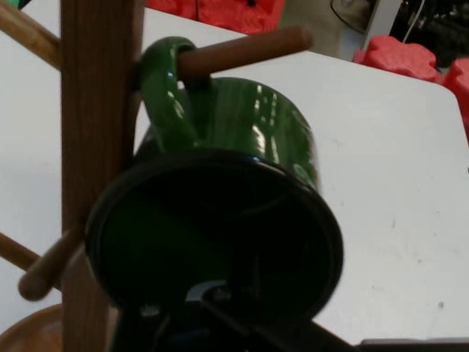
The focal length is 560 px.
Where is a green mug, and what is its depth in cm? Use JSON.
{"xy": [219, 202], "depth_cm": 23.6}
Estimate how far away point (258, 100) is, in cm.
21.7
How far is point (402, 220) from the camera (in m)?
0.58
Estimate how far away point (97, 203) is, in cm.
18.9
